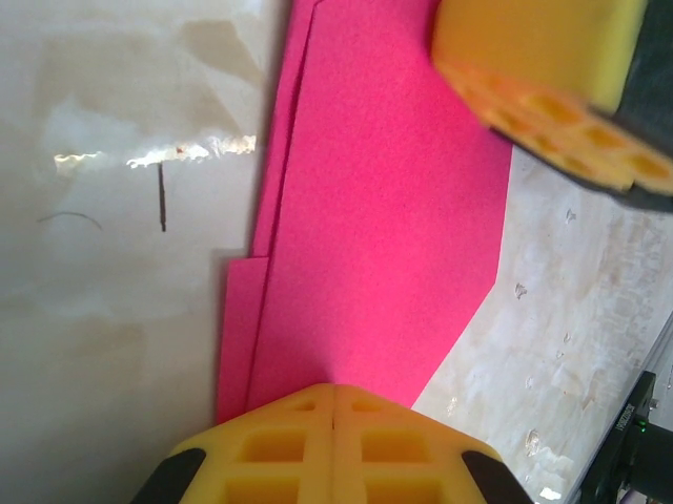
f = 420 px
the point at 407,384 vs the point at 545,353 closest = The point at 407,384.
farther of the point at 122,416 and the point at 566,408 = The point at 566,408.
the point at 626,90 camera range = 2.5 inches.
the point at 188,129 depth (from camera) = 2.5 inches.
